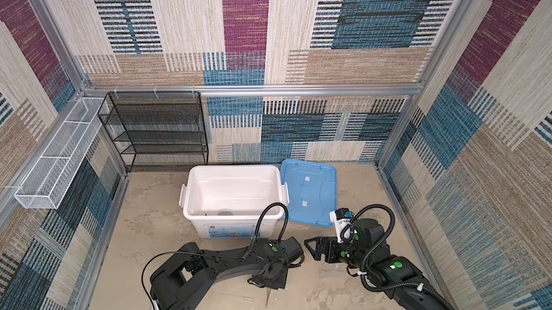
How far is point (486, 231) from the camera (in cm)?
73.9
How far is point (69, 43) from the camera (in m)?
0.85
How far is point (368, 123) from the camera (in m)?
1.13
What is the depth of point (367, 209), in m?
0.70
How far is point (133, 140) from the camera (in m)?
1.13
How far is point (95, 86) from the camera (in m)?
0.95
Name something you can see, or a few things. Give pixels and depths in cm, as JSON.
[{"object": "white wire mesh basket", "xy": [46, 186], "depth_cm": 71.5}, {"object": "black wire shelf rack", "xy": [148, 129], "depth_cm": 112.2}]
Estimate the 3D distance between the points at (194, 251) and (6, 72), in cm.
64.7
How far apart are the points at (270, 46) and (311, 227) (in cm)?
65.0
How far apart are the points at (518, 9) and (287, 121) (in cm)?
68.3
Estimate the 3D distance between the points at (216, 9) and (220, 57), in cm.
14.2
